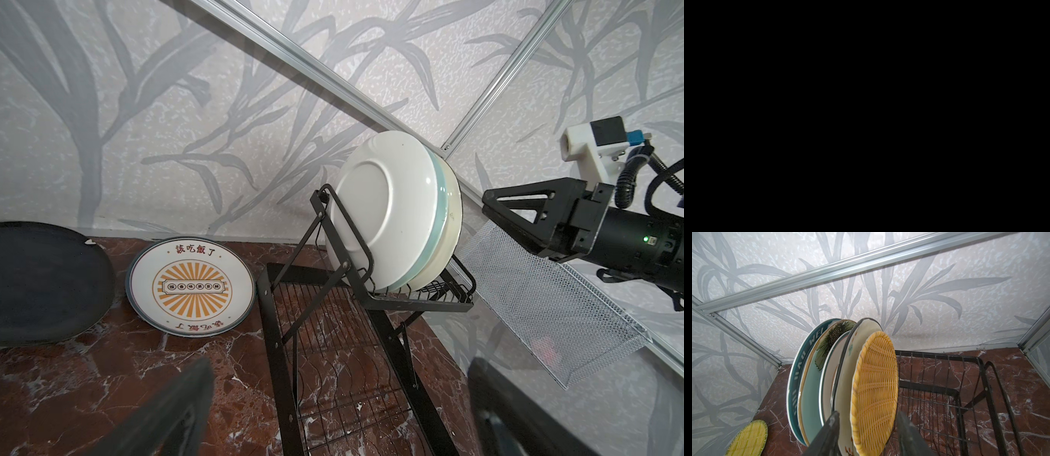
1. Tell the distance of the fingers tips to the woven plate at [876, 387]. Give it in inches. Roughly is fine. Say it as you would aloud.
Five inches
